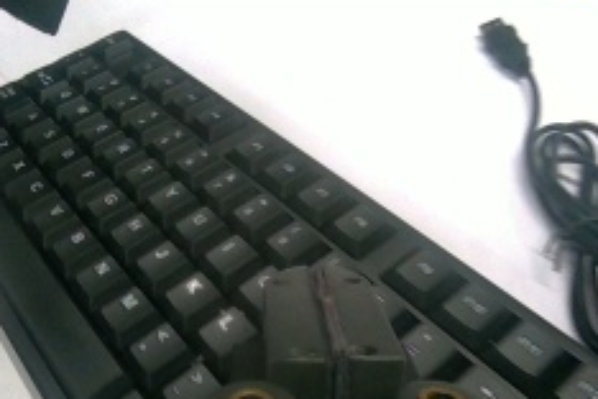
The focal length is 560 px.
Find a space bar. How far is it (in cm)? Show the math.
Location: (88, 372)
Edge pixels: (18, 317), (62, 287)
Apparent size = √((62 − 18)² + (317 − 287)²) = 53 px
Real size ≈ 1.7 cm
Distance from the camera = focal length × real size / apparent size = 560 × 1.7 / 53 = 18.0 cm
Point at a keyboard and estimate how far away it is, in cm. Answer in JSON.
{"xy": [126, 203], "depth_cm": 20.7}
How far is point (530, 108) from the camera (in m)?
0.256
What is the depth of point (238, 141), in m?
0.228
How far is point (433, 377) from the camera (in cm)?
15.0
